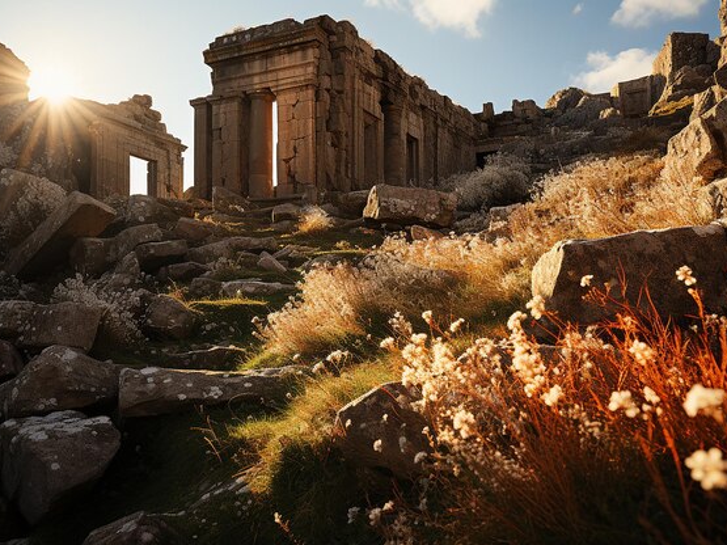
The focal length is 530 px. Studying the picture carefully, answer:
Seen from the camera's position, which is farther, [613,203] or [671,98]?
[671,98]

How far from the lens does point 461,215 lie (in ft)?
46.2

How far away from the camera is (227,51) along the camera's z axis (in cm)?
2017

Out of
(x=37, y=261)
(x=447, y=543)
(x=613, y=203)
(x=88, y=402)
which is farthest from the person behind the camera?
(x=37, y=261)

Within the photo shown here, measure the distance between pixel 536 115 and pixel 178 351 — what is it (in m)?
33.0

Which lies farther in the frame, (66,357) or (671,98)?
(671,98)

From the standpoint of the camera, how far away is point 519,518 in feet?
5.75

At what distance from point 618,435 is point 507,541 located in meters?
0.53

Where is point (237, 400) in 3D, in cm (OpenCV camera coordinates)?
(-106, 107, 443)

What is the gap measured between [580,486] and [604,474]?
89mm

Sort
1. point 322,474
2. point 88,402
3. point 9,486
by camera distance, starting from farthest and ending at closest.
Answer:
point 88,402
point 9,486
point 322,474

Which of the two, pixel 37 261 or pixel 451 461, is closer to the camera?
pixel 451 461

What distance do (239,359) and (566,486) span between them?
15.3 ft

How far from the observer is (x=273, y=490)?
3068mm

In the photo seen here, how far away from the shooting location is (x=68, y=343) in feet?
18.5

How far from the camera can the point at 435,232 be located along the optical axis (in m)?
10.8

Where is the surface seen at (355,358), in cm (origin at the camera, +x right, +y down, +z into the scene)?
(-7, 75, 461)

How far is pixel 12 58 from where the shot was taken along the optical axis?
18382mm

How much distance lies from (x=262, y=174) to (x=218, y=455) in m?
17.6

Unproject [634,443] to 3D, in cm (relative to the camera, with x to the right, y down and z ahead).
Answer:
(93, 59, 180)

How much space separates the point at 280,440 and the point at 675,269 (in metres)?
2.77

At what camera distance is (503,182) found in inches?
587

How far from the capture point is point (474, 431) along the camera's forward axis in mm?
2015
